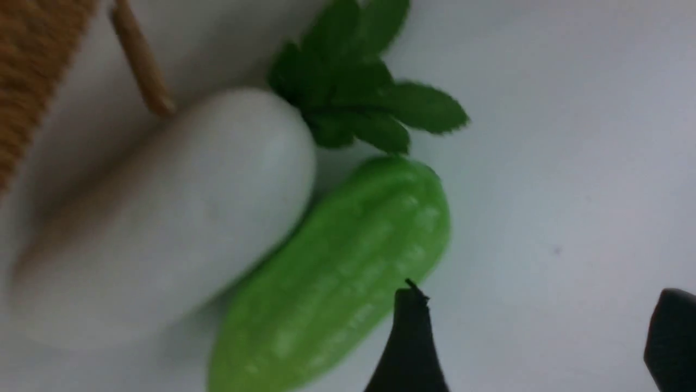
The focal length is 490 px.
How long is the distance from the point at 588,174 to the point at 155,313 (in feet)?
0.601

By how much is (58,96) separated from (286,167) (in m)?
0.104

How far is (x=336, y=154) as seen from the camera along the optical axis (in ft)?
0.675

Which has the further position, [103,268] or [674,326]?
[103,268]

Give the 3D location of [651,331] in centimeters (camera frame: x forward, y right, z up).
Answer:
(11.8, 7.2, -3.1)

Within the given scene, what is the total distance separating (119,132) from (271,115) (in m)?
0.077

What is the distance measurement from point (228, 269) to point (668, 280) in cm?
19.6

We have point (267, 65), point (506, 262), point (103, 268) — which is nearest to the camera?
point (103, 268)

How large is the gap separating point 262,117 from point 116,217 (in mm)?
56

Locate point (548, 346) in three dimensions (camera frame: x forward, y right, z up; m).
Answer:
(0.230, 0.092, -0.067)

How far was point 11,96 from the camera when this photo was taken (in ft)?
0.563

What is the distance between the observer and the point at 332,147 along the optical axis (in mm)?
187

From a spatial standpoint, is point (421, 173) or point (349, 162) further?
point (349, 162)

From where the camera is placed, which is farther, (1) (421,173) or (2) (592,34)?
(2) (592,34)

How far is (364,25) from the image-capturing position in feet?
0.564

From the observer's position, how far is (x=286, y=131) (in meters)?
0.164

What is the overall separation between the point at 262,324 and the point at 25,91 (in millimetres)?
120

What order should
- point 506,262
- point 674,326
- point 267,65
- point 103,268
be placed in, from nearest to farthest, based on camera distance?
point 674,326 → point 103,268 → point 267,65 → point 506,262

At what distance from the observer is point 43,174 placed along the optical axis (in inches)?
8.00

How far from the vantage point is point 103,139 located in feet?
0.659

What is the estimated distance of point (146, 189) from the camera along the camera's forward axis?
0.155 meters

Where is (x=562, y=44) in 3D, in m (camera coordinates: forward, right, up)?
(0.201, 0.086, 0.064)

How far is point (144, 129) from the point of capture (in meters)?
0.201
